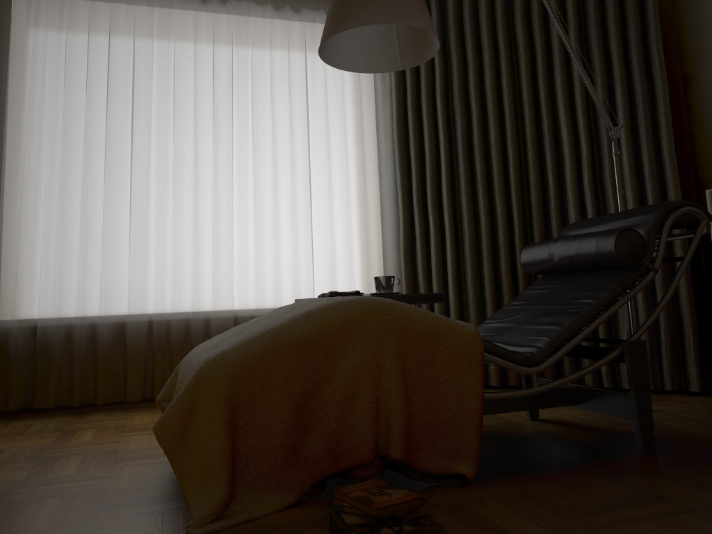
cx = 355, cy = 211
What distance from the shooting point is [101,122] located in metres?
3.32

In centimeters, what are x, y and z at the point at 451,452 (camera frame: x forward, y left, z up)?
(165, -26, -65)

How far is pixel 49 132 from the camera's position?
3.22m

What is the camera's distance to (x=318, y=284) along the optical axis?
3562 millimetres

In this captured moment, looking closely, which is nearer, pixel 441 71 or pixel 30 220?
pixel 30 220

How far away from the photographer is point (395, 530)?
1.23 metres

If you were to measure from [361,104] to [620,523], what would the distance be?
2831mm

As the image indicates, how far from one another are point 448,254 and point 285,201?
982 millimetres

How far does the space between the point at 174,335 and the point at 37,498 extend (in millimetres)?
1567

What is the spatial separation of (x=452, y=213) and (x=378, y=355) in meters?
1.93

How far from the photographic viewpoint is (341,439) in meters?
1.58

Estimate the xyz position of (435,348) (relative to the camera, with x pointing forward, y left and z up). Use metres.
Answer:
(1.71, -0.22, -0.38)

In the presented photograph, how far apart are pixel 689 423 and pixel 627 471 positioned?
75 cm

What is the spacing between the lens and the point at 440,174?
3.61m

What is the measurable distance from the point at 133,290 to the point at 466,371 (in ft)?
6.86

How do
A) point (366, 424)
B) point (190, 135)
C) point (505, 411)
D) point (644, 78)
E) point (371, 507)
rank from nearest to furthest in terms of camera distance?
point (371, 507)
point (366, 424)
point (505, 411)
point (644, 78)
point (190, 135)

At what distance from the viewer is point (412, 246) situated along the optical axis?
143 inches

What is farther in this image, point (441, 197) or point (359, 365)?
point (441, 197)

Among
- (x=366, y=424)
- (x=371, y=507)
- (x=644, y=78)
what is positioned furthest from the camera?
(x=644, y=78)

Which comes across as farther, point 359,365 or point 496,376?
point 496,376

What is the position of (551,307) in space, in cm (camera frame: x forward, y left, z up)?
(213, -68, -33)

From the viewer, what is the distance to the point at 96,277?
3.20 metres

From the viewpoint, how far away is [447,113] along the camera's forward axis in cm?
359
